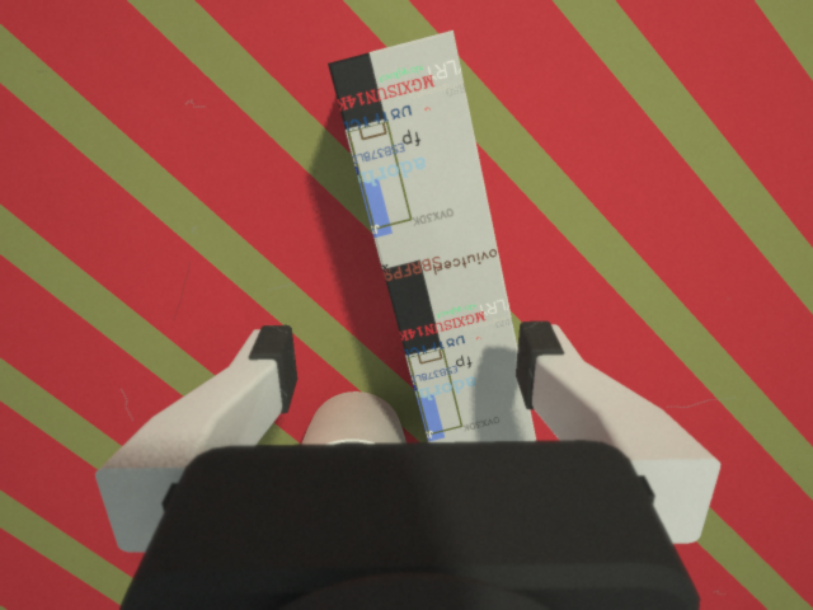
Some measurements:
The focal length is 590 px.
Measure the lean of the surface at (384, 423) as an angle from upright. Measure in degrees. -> 3°
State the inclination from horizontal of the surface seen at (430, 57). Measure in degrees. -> 0°
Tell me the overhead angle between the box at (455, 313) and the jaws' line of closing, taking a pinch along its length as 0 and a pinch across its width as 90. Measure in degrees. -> 77°
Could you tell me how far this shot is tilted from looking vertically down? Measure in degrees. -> 17°
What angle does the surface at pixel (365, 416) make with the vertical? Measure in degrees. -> 3°
